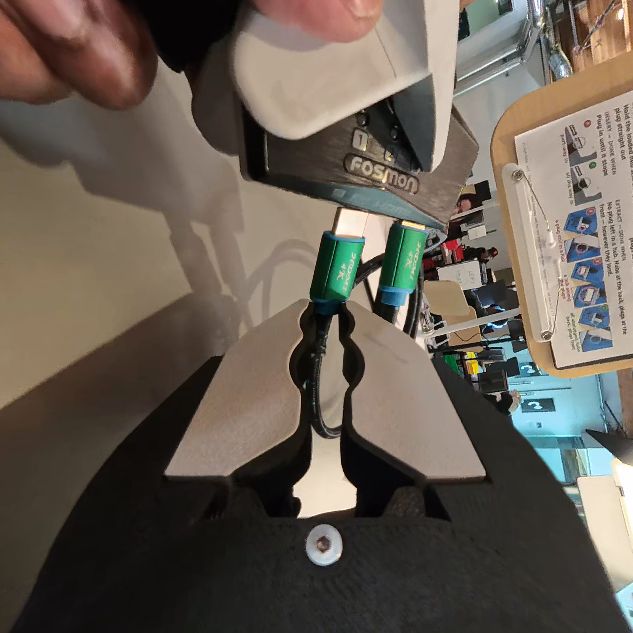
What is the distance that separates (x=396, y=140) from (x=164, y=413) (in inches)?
4.18

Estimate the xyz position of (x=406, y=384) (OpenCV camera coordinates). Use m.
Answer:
(0.024, 0.019, 0.084)

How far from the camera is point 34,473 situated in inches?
3.66

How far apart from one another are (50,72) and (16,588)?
0.416 feet

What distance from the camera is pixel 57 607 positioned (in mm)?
47

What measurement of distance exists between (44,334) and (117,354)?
0.022 metres

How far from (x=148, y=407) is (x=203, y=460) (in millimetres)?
69

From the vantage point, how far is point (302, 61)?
0.072 meters

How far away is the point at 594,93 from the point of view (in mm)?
316

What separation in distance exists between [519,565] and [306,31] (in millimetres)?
103

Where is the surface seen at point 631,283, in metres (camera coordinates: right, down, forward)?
(0.359, -0.037, 0.346)

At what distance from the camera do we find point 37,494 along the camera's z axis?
0.303ft

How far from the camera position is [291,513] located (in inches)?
6.86

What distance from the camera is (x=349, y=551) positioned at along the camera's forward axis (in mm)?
48

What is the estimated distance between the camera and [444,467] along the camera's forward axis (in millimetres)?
63

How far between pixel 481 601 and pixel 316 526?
0.082 feet

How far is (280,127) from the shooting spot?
2.96 inches

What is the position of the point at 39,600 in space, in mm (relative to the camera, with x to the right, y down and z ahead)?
(-41, 42, 48)
